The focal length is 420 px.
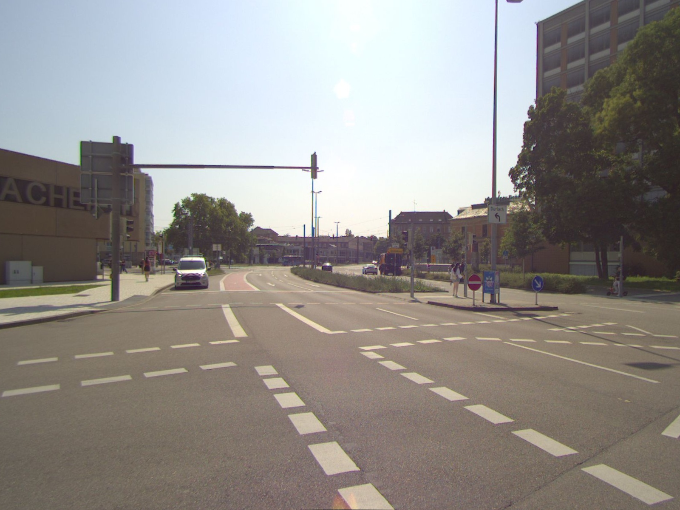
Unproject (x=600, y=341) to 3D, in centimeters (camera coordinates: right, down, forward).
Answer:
(529, 169, 833)

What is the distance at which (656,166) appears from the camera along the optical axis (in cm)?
2847

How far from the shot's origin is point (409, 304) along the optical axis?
50.2 feet

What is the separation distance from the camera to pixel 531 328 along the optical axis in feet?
33.0

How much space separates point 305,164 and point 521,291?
15.0 meters

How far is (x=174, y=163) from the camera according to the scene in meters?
17.3

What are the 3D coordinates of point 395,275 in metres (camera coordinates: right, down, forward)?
(3.25, 1.14, 24.44)

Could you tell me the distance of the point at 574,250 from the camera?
4850 cm

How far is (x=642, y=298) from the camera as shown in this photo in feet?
69.2

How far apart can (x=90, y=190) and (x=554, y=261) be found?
49.3 meters

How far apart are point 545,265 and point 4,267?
52.2m

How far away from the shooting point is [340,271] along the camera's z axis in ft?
116

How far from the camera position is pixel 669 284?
27.6 meters

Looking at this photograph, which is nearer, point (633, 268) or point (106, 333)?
point (106, 333)

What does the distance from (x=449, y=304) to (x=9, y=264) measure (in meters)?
24.8

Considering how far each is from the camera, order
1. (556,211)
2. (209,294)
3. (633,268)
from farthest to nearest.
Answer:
(633,268)
(556,211)
(209,294)

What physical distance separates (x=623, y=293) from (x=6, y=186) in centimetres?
3685

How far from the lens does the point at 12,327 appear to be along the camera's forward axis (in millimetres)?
9299

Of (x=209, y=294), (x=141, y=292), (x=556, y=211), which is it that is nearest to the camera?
(x=209, y=294)

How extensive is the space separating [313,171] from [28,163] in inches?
750

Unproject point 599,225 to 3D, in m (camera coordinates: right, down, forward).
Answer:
(19.94, -2.21, 31.59)

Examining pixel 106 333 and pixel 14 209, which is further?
pixel 14 209

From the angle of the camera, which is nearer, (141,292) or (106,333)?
(106,333)
